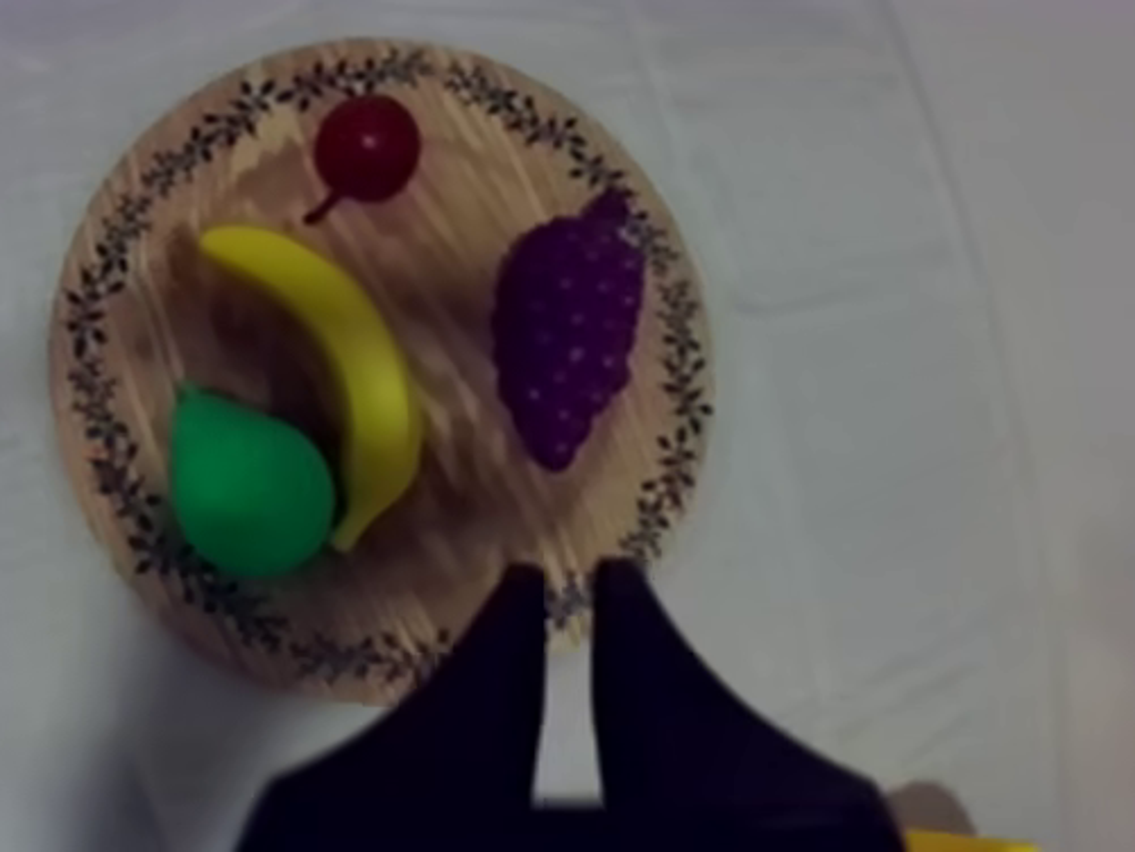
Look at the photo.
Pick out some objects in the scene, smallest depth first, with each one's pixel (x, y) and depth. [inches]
1. green toy pear: [252, 495]; 12.1 in
2. round wooden plate: [137, 313]; 13.2 in
3. red toy cherry: [365, 148]; 13.7 in
4. yellow object: [379, 461]; 13.8 in
5. purple toy grapes: [569, 293]; 14.5 in

